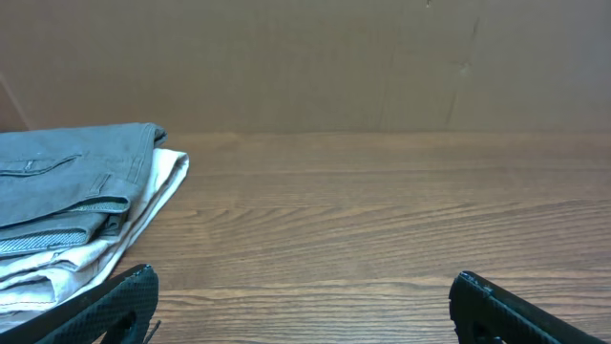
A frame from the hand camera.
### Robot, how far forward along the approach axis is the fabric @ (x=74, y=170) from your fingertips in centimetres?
21.7cm.

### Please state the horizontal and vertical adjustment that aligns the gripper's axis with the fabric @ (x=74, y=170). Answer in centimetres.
24.2cm to the left; 6.6cm down.

